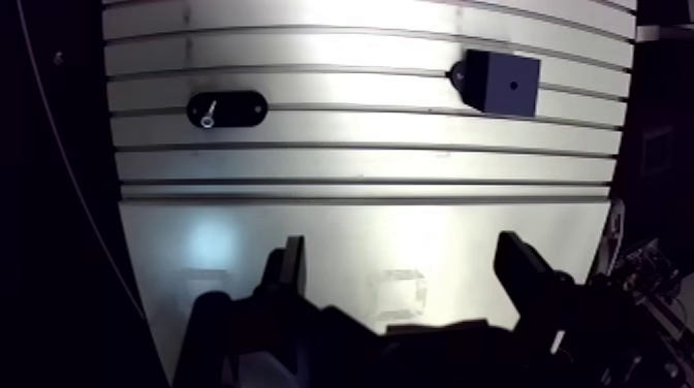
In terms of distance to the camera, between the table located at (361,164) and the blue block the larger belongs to the table.
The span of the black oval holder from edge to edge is two inches.
